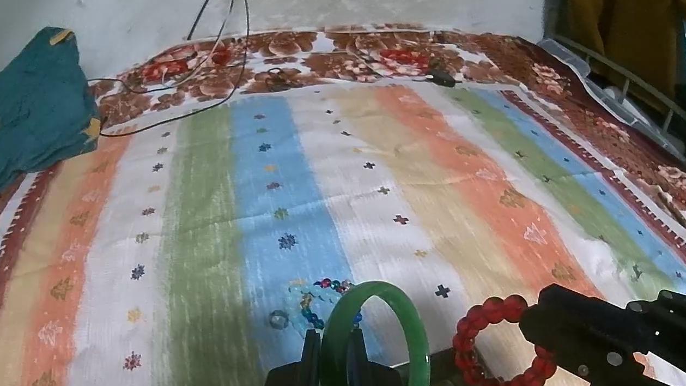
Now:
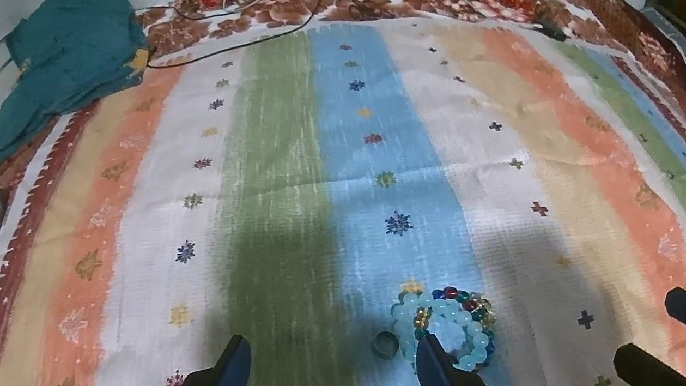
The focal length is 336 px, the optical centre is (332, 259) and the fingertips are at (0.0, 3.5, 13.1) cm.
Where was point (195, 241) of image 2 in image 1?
[144, 264]
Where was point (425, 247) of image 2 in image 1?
[307, 256]
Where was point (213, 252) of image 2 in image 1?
[158, 271]
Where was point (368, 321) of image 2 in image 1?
[266, 307]
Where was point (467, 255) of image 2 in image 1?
[339, 257]
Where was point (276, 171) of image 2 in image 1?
[202, 215]
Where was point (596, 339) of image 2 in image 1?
[452, 304]
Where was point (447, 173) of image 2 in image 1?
[327, 204]
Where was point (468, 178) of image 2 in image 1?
[342, 205]
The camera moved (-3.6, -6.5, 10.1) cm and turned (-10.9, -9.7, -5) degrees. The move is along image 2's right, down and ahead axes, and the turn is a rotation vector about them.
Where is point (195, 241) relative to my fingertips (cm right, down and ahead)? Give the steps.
Match in image 1: (144, 264)
Lens distortion: significant, but it mostly cancels in the depth
With the camera's turn undone = (144, 264) rotated by (10.9, 9.7, 5) degrees = (213, 188)
Shift in y = 188 - 241 = -53 px
Pixels from centre = 188 - 259 = -71 px
Depth = (focal length × move down - pixels from centre × move ahead) / shift = (336 × (-6.5) - (-71) × 10.1) / (-53) = (-2184 - (-717.1)) / (-53) = -1466.9 / (-53) = 27.7 cm
Right of the camera ≈ -12.1 cm
Down from the camera ≈ -1.6 cm
From the fingertips = (right, down, depth) - fingertips = (-12.1, -1.6, 27.7) - (0.0, 3.5, 13.1) = (-12.1, -5.1, 14.6) cm
Between the fingers? no
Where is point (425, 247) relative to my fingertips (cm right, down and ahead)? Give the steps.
Match in image 1: (307, 256)
Lens distortion: small
With the camera's turn undone = (307, 256) rotated by (10.9, 9.7, 5) degrees = (367, 191)
Shift in x = 367 - 425 = -58 px
Pixels from centre = 367 - 332 = 35 px
Depth = (focal length × move right - pixels from centre × move ahead) / shift = (336 × (-3.6) - 35 × 10.1) / (-58) = (-1209.6 - 353.5) / (-58) = -1563.1 / (-58) = 26.9 cm
Right of the camera ≈ 7.6 cm
Down from the camera ≈ -1.0 cm
From the fingertips = (right, down, depth) - fingertips = (7.6, -1.0, 26.9) - (0.0, 3.5, 13.1) = (7.6, -4.5, 13.8) cm
Between the fingers? no
